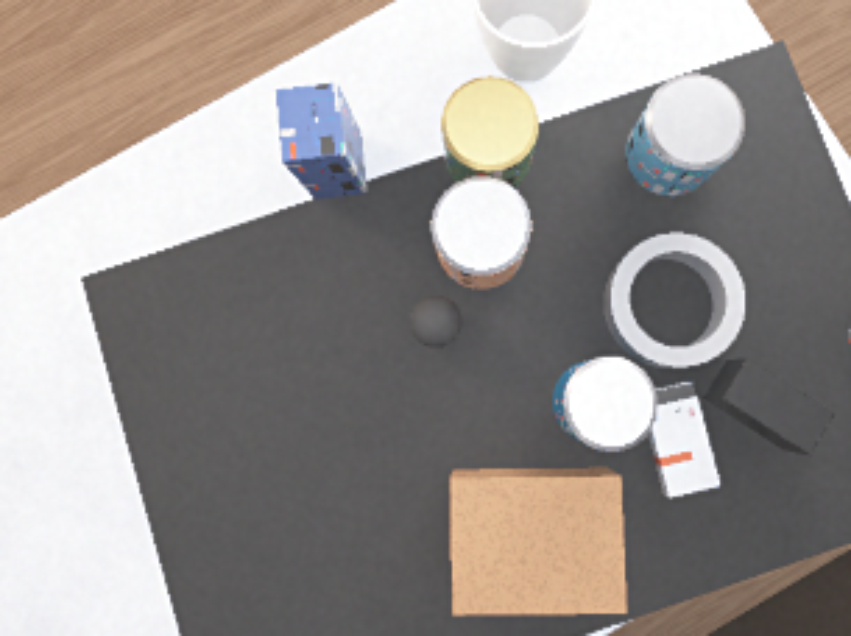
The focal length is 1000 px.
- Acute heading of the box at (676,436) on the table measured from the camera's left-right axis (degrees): 77
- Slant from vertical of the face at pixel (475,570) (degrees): 90
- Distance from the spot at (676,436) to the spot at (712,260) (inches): 5.6
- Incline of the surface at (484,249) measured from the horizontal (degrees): 0
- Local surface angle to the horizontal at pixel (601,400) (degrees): 0
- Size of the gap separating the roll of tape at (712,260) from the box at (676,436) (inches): 0.5
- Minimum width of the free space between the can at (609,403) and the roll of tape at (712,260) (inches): 0.7
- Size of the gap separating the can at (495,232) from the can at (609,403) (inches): 3.5
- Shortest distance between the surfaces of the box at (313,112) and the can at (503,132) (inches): 2.8
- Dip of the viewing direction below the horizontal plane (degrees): 85
